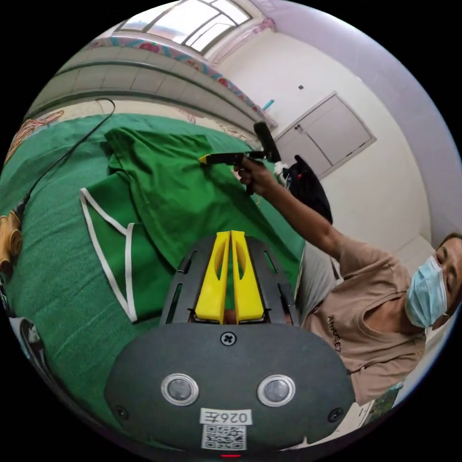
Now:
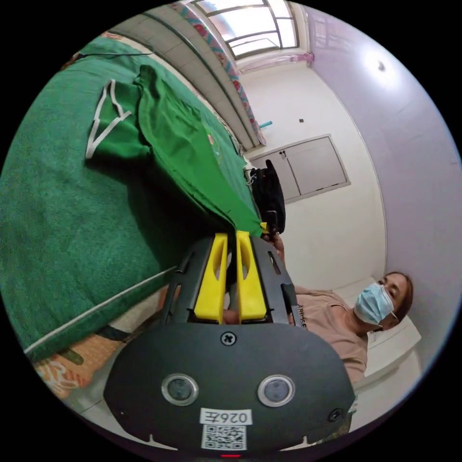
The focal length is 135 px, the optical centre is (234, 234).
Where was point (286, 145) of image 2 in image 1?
[298, 117]
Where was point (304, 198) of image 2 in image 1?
[336, 168]
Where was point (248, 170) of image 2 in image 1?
[280, 174]
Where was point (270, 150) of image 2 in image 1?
[284, 129]
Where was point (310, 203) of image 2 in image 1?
[344, 172]
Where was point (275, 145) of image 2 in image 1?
[287, 121]
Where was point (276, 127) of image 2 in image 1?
[280, 102]
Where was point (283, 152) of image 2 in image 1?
[298, 127]
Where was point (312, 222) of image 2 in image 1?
[352, 191]
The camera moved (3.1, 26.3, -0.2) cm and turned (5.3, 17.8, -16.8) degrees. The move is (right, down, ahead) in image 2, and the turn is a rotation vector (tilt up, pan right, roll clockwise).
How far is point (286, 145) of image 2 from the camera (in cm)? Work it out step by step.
In image 1: (298, 117)
Lens distortion: too large to triangulate
Estimated depth ≈ 266.4 cm
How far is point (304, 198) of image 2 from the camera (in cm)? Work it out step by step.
In image 1: (336, 168)
Lens distortion: too large to triangulate
Estimated depth ≈ 283.0 cm
